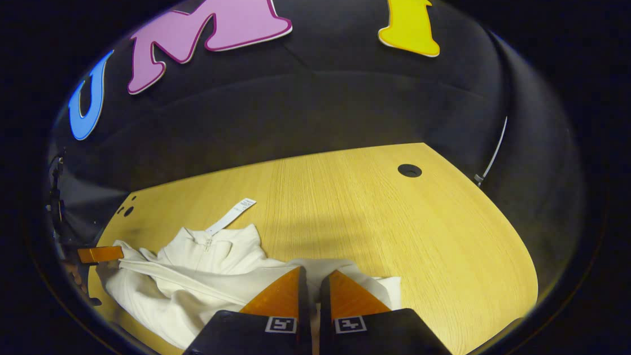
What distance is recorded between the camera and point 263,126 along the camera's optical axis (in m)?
0.389

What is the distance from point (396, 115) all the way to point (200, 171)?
0.549m

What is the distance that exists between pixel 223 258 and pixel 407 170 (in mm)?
393

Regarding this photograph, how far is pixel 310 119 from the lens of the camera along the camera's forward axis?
388 mm

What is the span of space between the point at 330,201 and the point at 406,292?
20.5 centimetres

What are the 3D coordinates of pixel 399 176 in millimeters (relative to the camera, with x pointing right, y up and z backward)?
(172, 5, -342)

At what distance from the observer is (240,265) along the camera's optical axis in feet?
0.639

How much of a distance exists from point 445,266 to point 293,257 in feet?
0.681

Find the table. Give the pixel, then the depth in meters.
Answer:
(402, 227), 0.236 meters

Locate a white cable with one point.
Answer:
(495, 153)

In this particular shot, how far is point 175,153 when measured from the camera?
1.224 feet

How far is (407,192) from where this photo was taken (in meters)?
0.299

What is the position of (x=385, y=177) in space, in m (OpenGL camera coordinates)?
(0.140, 0.002, -0.346)

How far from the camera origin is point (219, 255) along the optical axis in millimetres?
212

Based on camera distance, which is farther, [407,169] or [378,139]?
[378,139]

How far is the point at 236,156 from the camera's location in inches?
16.76

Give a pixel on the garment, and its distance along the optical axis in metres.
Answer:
(187, 271), 0.181 metres

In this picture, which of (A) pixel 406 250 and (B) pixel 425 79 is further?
(B) pixel 425 79

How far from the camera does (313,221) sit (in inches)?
10.68

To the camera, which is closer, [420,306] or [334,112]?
[420,306]
